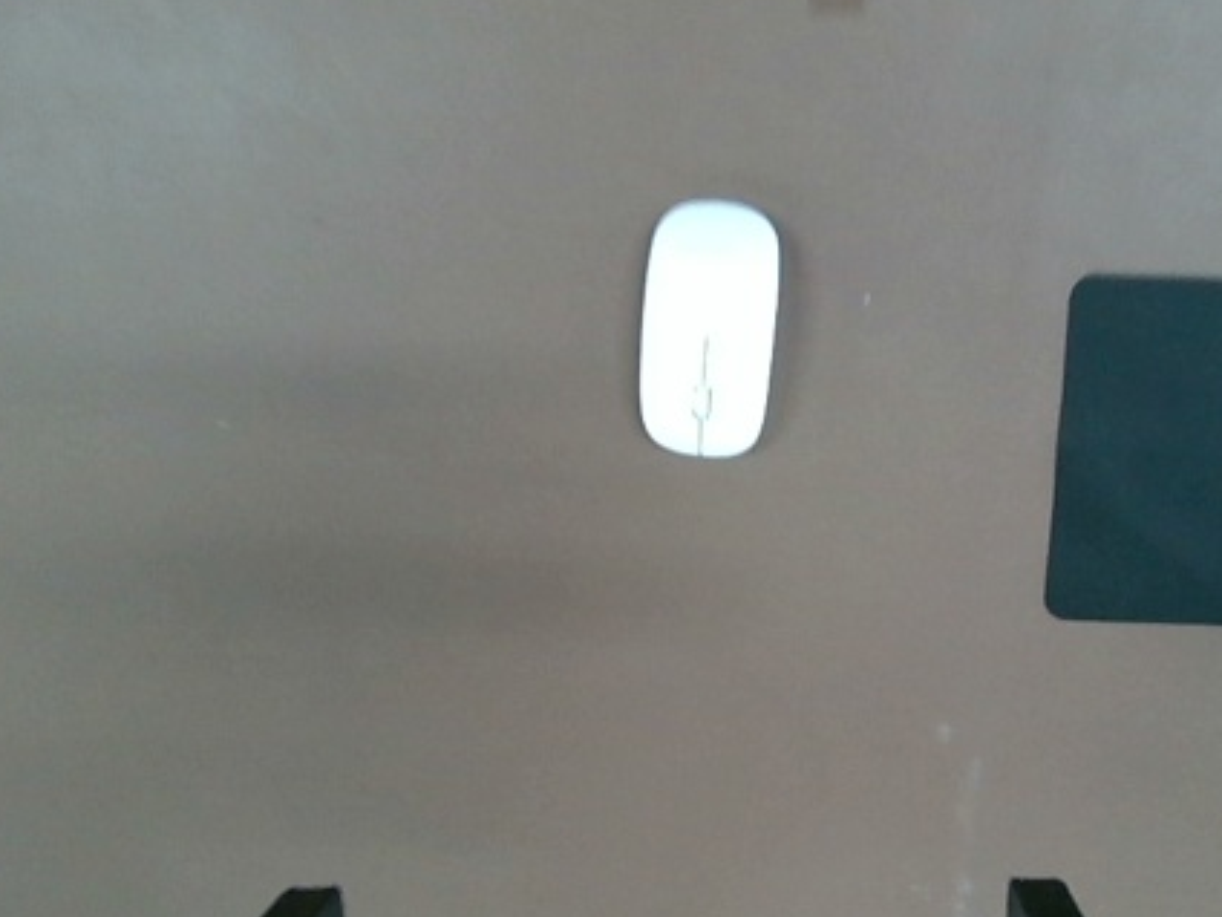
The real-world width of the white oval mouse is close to 5.8 centimeters.
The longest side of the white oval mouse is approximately 11.4 centimeters.
